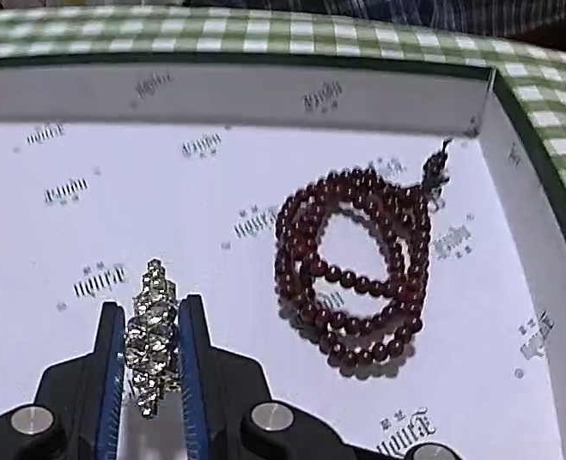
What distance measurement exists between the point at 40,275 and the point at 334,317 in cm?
10.0

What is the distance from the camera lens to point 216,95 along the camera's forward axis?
0.221m

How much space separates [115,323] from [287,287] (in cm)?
7.1

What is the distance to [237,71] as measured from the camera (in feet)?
0.704

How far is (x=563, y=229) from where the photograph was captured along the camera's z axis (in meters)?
0.160

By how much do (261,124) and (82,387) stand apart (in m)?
0.163

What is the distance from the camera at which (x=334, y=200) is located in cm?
19.2

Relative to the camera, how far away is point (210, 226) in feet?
0.622

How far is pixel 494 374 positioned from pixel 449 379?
1.6 cm

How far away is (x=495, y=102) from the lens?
0.695 feet

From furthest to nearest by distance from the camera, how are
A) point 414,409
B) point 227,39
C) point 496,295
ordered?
point 227,39 > point 496,295 > point 414,409

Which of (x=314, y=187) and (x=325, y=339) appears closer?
(x=325, y=339)

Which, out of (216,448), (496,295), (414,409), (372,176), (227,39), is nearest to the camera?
(216,448)

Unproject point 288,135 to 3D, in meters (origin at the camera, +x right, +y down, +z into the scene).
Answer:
(0.003, -0.041, 0.227)

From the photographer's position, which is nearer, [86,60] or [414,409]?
[414,409]

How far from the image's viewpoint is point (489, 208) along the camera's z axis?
8.02 inches

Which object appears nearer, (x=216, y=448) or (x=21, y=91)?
(x=216, y=448)

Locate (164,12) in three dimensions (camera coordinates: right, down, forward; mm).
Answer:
(-80, -156, 349)

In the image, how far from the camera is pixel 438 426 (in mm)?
144

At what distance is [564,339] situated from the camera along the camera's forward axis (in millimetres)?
151

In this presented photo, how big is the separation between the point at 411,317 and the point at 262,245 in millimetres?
59

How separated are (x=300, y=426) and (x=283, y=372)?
0.243 feet

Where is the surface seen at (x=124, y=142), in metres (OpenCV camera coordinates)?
(-0.068, -0.038, 0.219)
